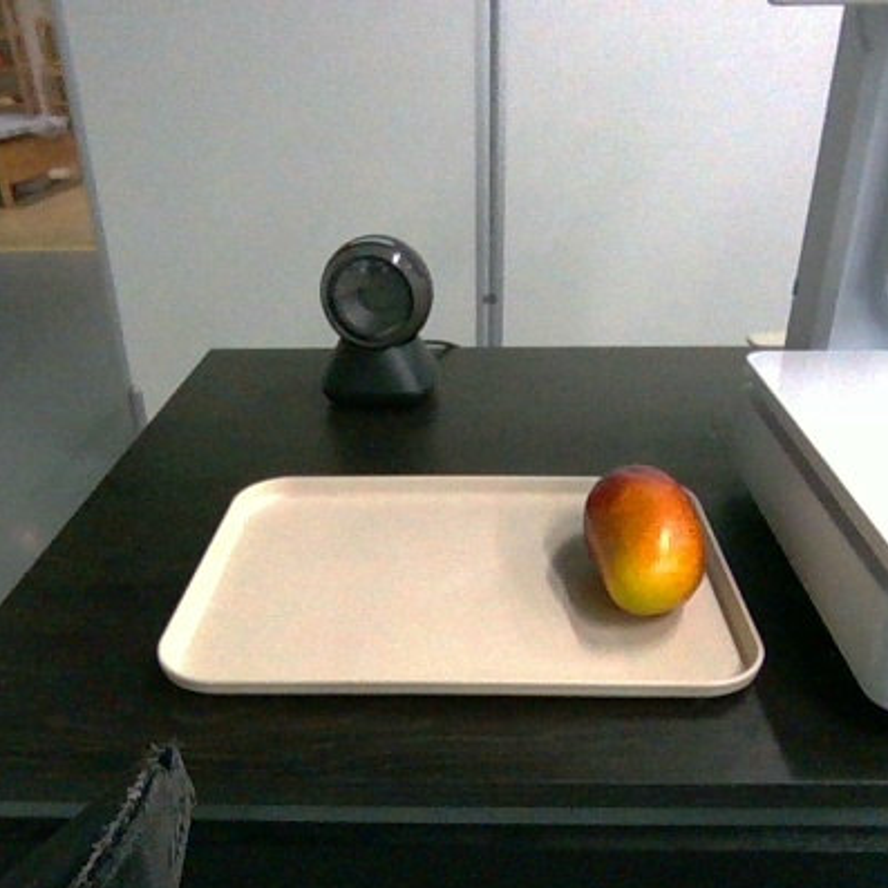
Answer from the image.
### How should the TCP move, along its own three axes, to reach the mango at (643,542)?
Right by 0.084 m; down by 0.159 m; forward by 0.326 m.

